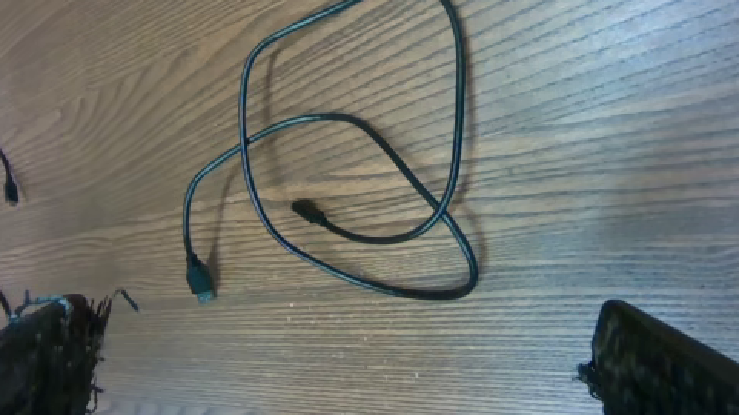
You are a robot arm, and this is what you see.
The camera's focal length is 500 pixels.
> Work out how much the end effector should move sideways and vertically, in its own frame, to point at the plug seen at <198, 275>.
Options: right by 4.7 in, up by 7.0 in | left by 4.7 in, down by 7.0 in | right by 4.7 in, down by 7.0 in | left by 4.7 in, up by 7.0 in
left by 4.7 in, down by 7.0 in
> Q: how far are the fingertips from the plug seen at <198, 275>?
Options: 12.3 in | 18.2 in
12.3 in
